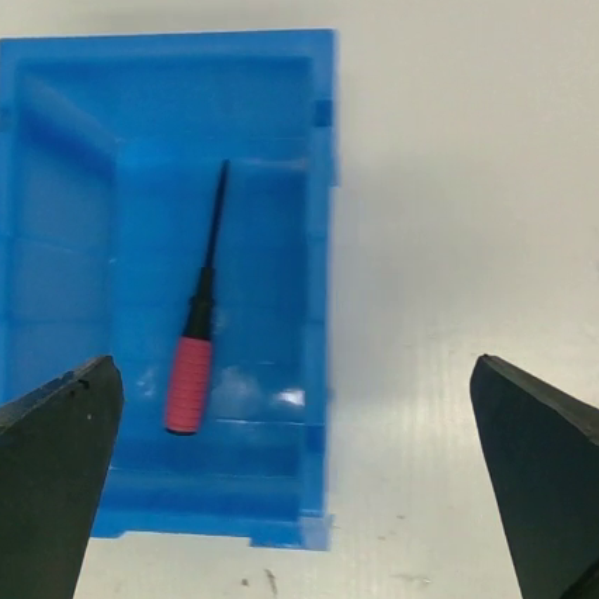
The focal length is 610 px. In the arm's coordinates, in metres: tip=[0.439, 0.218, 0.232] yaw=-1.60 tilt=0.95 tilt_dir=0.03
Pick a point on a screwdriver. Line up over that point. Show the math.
Screwdriver: at (191, 359)
Where the gripper would land: (321, 355)
Error right in the picture ≈ -0.081 m
Error up in the picture ≈ -0.005 m
Picture right, in the arm's axes = (cos(yaw), sin(yaw)) = (cos(-1.60), sin(-1.60)) = (-0.029, -1.000)
Picture up, in the arm's axes = (-sin(yaw), cos(yaw)) = (1.000, -0.029)
Move = error right * picture right + error up * picture up = -0.081 * (-0.029, -1.000) + (-0.005) * (1.000, -0.029) = (-0.003, 0.081) m
Target = tip + move = (0.439, 0.218) + (-0.003, 0.081) = (0.436, 0.299) m
Length of the move = sqrt((-0.003)^2 + 0.081^2) = 0.081 m
Lined up to begin with (within 0.02 m)? 0.081 >= 0.02, so no
